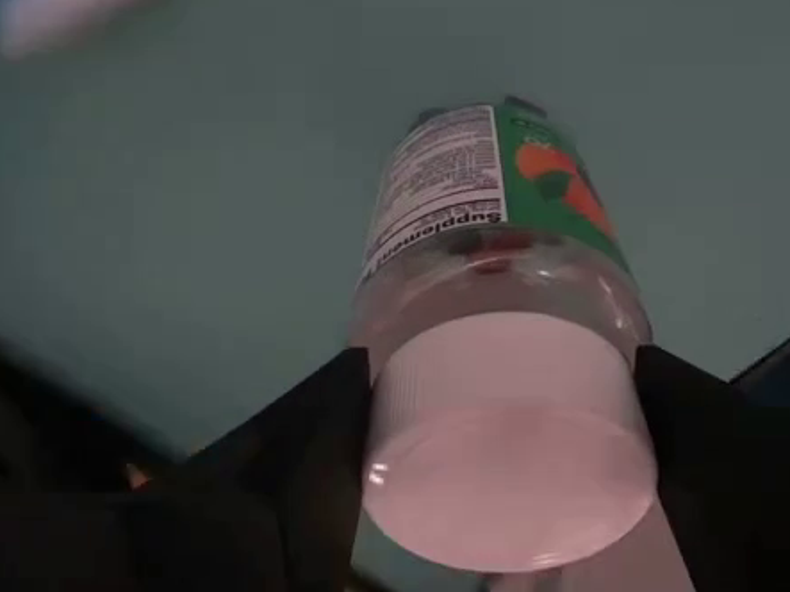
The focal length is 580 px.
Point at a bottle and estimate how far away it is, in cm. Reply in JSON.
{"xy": [501, 327], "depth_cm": 9.2}
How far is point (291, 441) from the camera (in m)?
0.070
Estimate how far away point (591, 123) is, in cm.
22.6
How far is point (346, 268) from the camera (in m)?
0.237
